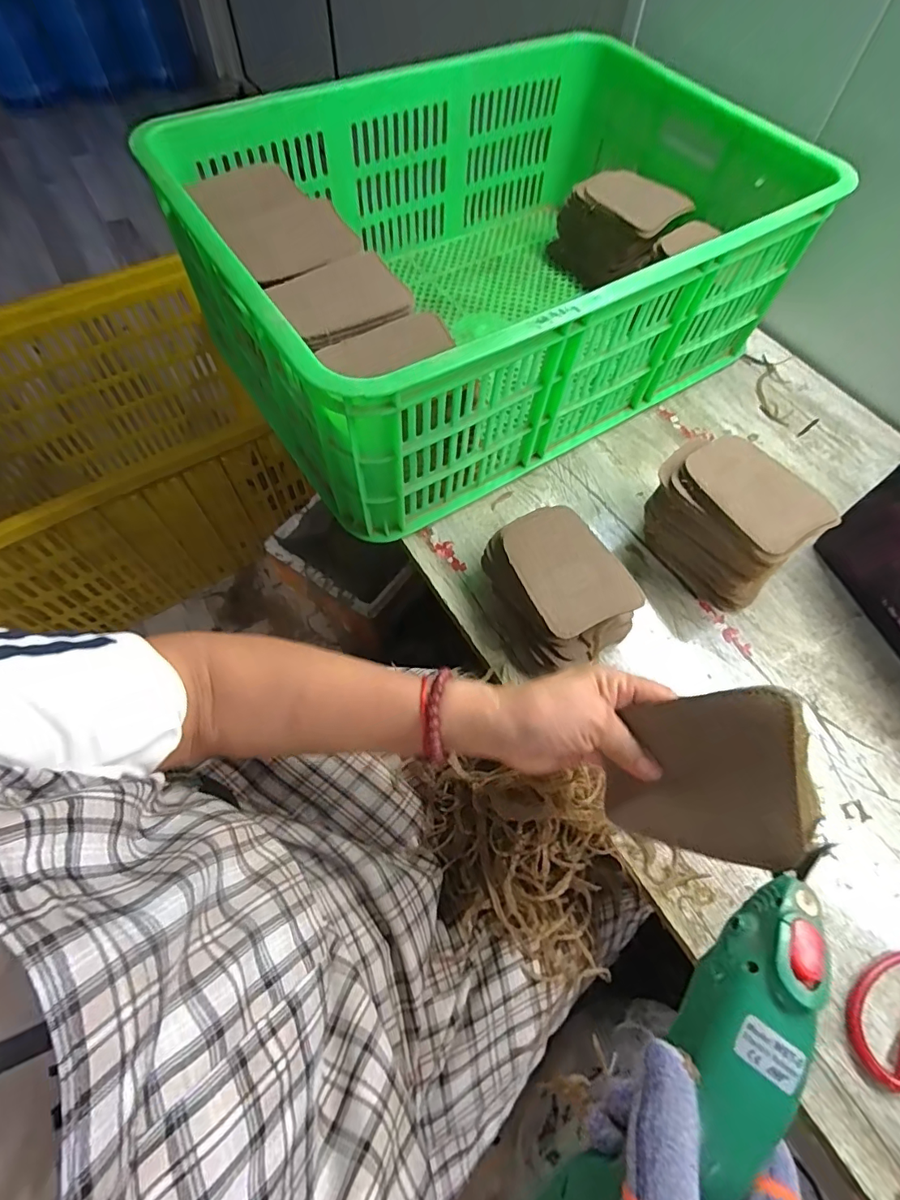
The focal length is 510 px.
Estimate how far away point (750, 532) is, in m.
0.449
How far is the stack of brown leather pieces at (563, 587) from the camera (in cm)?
46.7
